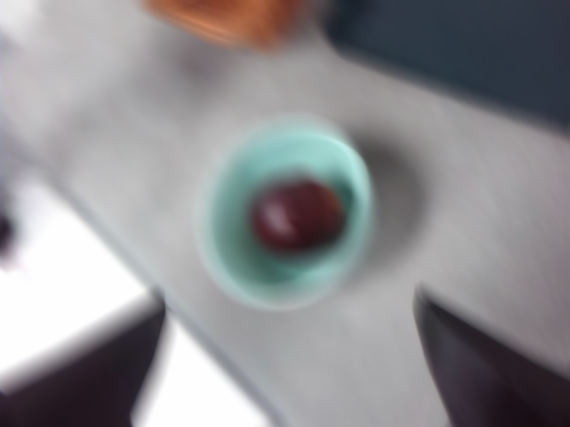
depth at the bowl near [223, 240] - 28.1 cm
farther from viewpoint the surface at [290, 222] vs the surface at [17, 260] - the surface at [17, 260]
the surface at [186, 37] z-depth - 44.3 cm
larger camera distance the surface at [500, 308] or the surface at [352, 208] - the surface at [352, 208]
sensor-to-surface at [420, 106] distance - 29.5 cm
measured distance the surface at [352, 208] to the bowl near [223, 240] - 9.4 cm
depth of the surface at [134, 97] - 45.3 cm
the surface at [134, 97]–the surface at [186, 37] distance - 8.8 cm
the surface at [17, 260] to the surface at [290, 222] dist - 37.9 cm
